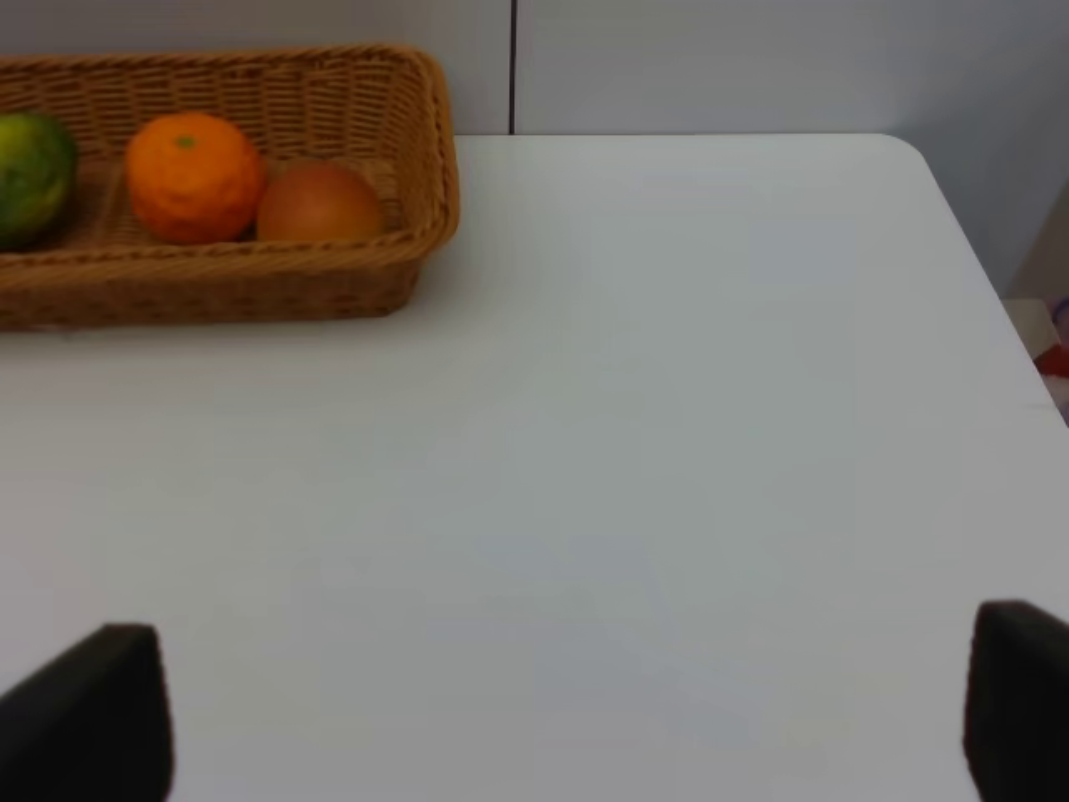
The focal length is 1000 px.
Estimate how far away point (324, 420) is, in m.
0.491
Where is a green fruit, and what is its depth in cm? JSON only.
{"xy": [39, 151], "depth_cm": 51.9}
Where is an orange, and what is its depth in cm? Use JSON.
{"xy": [194, 171], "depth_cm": 52.1}
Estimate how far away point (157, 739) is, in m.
0.117
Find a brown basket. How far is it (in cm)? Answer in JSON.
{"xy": [364, 107], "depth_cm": 61.3}
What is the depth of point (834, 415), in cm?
49.8
